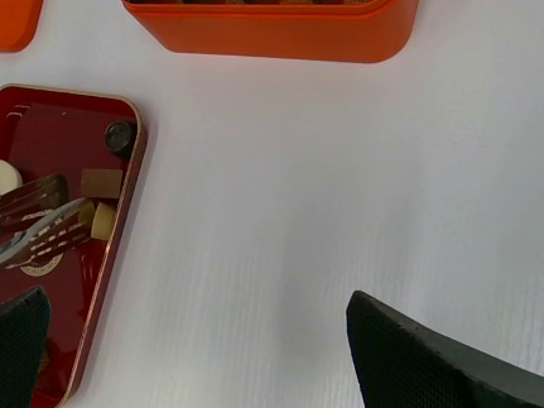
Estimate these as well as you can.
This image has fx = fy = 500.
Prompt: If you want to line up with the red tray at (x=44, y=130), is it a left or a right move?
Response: left

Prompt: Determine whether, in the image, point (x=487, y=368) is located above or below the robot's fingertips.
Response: below

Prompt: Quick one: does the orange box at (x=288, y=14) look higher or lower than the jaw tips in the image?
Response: higher

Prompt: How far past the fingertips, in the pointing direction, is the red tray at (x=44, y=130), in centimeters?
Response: 25.2

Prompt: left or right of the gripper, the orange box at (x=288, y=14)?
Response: right

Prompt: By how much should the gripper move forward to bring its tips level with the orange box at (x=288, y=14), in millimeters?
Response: 192

